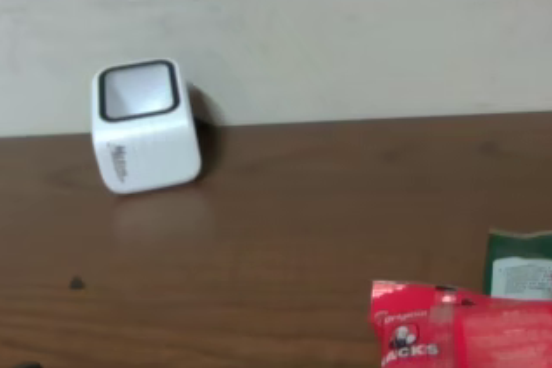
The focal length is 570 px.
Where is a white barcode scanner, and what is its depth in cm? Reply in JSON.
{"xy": [145, 133], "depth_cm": 48.0}
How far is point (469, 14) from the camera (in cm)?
54.2
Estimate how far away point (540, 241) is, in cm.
39.7
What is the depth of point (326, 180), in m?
0.507
